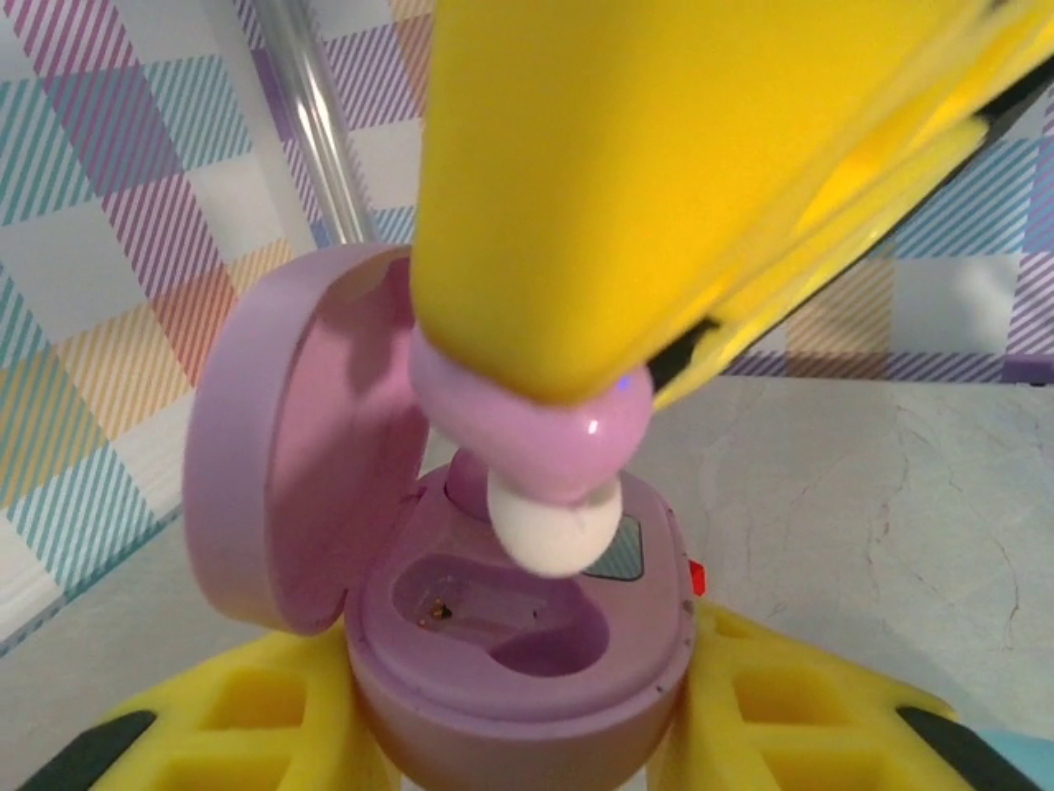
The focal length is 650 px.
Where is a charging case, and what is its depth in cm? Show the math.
Location: (511, 679)
Opposite edges: (219, 337), (647, 757)
Span in pixels = sqrt((647 - 219)^2 + (757 - 337)^2) = 600 px
Actual span ≈ 5.7 cm
Depth = focal length * actual span / span in pixels = 650 * 5.7 / 600 = 6.2 cm
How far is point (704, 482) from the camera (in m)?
0.458
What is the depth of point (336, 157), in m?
0.709
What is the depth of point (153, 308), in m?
0.559
